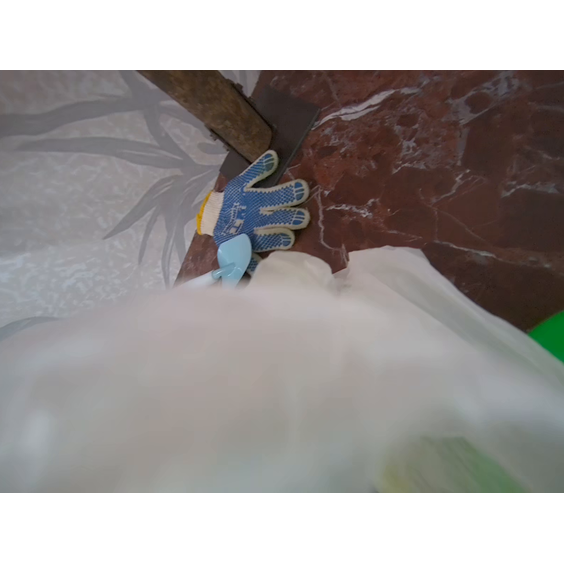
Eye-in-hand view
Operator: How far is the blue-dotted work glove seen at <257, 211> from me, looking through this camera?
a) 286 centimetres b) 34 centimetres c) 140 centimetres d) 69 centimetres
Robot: b
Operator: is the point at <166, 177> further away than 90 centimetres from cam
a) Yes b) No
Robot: b
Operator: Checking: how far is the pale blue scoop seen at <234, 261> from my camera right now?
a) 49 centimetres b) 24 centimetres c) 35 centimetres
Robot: c
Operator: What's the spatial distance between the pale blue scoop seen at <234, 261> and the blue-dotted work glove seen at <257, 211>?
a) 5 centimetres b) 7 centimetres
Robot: b
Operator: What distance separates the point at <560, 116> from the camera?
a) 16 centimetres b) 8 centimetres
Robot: a
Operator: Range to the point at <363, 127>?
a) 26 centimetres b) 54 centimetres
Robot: a
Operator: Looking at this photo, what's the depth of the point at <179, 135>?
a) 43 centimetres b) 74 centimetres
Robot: a
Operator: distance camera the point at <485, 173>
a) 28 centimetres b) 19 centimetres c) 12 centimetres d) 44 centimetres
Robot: b
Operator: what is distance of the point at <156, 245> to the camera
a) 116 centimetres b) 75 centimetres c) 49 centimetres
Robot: c
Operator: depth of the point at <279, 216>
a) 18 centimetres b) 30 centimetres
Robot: b
